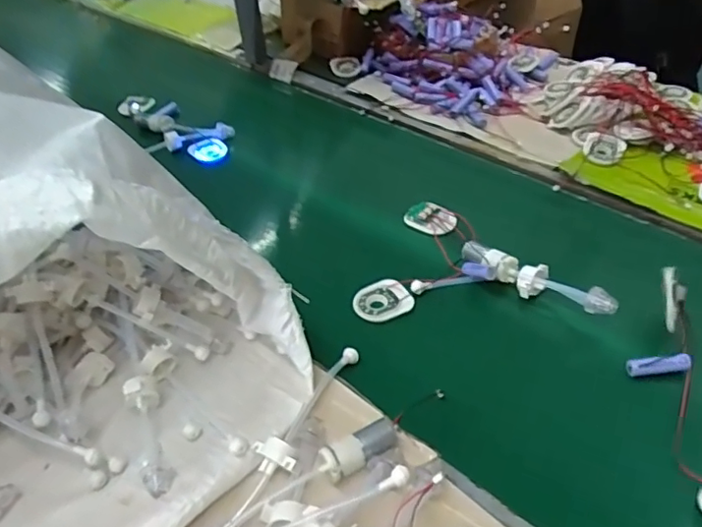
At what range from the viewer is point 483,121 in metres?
0.850

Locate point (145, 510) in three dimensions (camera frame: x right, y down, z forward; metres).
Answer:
(-0.151, 0.182, 0.424)

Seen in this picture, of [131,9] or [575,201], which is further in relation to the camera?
[131,9]

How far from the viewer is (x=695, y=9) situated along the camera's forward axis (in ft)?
4.409

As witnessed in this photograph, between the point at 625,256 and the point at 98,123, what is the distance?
1.913ft

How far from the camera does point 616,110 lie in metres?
0.809

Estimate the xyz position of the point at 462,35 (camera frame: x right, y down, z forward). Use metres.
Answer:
(0.182, -0.372, 0.944)

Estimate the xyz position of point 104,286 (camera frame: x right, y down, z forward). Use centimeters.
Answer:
(-22.5, 2.1, 52.8)

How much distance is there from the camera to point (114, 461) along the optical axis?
463 millimetres

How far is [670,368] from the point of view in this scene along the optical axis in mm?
498

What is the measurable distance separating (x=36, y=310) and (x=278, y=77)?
0.682m

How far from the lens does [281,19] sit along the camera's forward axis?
111.0 cm

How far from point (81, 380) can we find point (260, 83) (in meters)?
0.734

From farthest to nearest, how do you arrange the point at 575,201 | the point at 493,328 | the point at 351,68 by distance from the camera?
the point at 351,68 → the point at 575,201 → the point at 493,328

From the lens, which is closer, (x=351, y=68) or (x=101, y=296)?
(x=101, y=296)

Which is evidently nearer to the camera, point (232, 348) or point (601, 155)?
point (232, 348)

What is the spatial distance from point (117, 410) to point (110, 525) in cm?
10.3

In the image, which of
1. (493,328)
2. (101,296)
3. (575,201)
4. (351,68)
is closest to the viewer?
(101,296)

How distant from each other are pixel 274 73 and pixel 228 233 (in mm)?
644

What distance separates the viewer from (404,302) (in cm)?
58.8

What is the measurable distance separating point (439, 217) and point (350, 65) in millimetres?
439

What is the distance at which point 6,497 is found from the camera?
0.444 m

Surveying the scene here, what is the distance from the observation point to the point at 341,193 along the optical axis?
1049 millimetres
